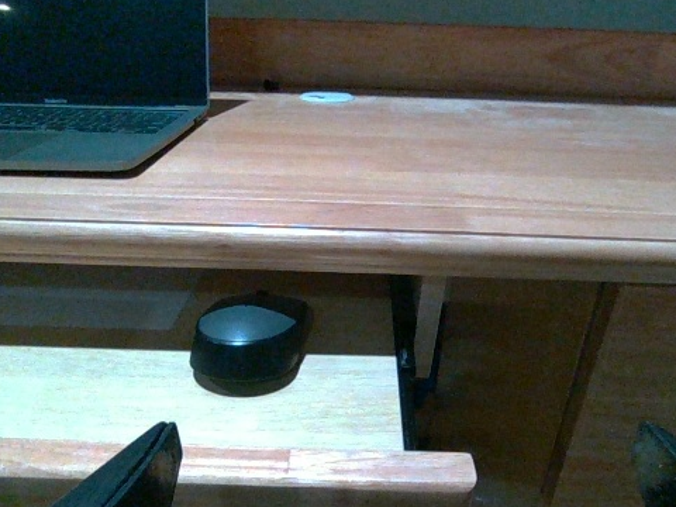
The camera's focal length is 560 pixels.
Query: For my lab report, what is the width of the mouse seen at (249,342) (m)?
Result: about 0.062 meters
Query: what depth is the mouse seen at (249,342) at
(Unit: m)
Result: about 0.296 meters
